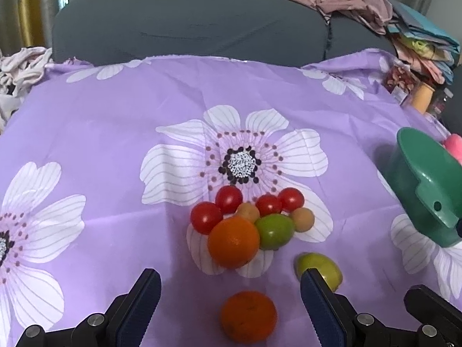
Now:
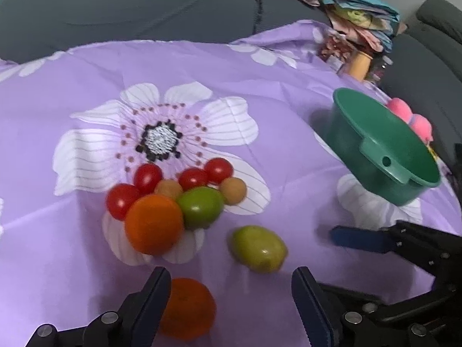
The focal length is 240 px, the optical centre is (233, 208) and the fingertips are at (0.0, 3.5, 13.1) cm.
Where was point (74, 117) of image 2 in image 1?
[160, 131]
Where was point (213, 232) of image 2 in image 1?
[281, 254]
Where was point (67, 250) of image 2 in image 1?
[152, 254]
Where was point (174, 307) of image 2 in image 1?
[239, 315]
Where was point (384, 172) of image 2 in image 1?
[434, 216]
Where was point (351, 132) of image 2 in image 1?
[409, 174]
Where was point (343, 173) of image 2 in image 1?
[398, 213]
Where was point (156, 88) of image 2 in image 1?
[236, 112]
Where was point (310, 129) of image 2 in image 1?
[373, 166]
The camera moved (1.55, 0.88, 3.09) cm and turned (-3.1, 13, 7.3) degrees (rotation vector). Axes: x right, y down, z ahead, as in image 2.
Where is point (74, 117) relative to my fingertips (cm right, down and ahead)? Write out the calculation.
In image 1: (160, 131)
Lens distortion: too large to triangulate
Estimated depth ~ 20.2 cm
Right of the camera ~ -17.1 cm
Down from the camera ~ -9.7 cm
Offset = (right, down, depth) - fingertips = (-17.1, -9.7, 20.2) - (0.0, 3.5, 13.1) = (-17.1, -13.2, 7.1) cm
Between the fingers? no
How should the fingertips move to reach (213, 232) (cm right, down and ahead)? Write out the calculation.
In image 1: (281, 254)
Lens distortion: too large to triangulate
Estimated depth ~ 20.5 cm
Right of the camera = (x - centre x) * depth / focal length = (213 - 233) * 20.5 / 240 = -1.7 cm
Down from the camera = (y - centre y) * depth / focal length = (232 - 208) * 20.5 / 240 = 2.0 cm
Offset = (right, down, depth) - fingertips = (-1.7, 2.0, 20.5) - (0.0, 3.5, 13.1) = (-1.7, -1.5, 7.4) cm
Between the fingers? no
